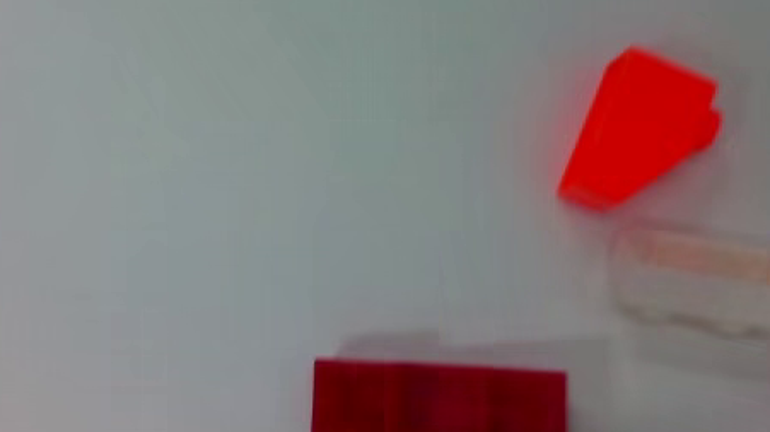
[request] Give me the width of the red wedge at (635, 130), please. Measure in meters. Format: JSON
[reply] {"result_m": 0.020}
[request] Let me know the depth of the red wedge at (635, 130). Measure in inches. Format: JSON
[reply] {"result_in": 7.9}
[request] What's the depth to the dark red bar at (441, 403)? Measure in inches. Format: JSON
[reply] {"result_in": 7.8}
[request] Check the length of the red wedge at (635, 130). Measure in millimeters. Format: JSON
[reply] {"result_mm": 30}
